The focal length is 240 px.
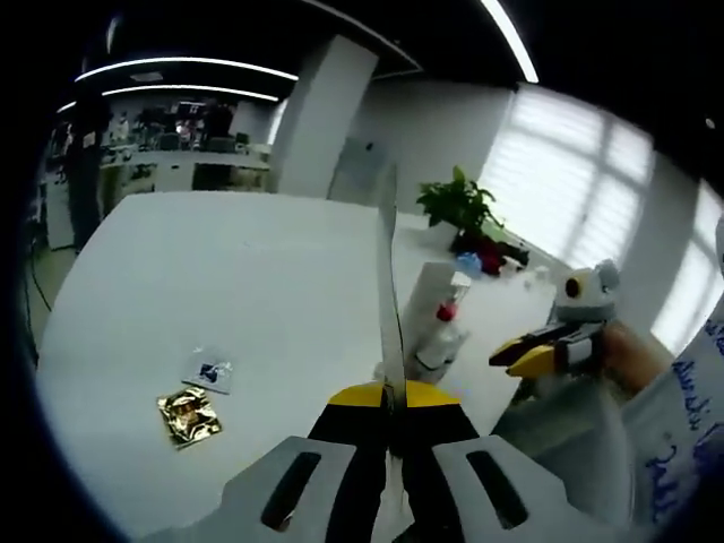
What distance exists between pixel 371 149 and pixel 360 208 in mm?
2063

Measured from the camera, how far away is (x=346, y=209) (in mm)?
1155

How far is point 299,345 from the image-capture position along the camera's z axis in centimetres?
30.6

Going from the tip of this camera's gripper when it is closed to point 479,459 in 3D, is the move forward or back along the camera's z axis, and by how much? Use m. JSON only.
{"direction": "back", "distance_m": 0.074}

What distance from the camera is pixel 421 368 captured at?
0.797 ft

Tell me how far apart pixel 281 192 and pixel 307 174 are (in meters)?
0.37

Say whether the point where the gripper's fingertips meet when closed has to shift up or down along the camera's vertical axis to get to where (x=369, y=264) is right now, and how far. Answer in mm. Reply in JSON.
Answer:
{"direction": "up", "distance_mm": 90}

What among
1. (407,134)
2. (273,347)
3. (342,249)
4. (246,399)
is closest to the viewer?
(246,399)

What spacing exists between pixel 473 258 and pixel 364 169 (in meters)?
2.62

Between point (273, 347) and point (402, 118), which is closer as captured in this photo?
point (273, 347)

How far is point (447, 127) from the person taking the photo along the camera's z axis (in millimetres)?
2255

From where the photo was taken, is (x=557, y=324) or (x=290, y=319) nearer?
(x=557, y=324)

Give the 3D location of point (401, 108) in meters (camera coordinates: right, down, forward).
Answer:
(0.206, -2.231, 2.550)

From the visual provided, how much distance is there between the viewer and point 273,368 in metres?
0.26

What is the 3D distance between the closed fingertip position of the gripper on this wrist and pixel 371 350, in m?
0.24

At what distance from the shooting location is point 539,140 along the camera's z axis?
5.600ft

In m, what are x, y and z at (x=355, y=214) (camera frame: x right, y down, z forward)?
(-0.143, -0.315, 1.135)

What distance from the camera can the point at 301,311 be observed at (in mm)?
371

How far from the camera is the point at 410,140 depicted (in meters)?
2.55

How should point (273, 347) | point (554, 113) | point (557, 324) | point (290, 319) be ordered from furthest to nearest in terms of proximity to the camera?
point (554, 113), point (290, 319), point (273, 347), point (557, 324)

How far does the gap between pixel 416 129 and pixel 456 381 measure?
2.91 meters

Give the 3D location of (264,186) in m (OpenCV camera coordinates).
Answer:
(-1.458, -1.119, 2.470)

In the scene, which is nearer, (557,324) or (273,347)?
(557,324)

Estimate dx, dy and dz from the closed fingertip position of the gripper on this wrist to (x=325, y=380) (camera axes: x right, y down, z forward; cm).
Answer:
(-7.1, 7.4, 14.6)

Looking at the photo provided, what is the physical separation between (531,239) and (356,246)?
1926mm

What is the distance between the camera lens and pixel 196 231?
1.499 feet

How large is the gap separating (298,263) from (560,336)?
1.650ft
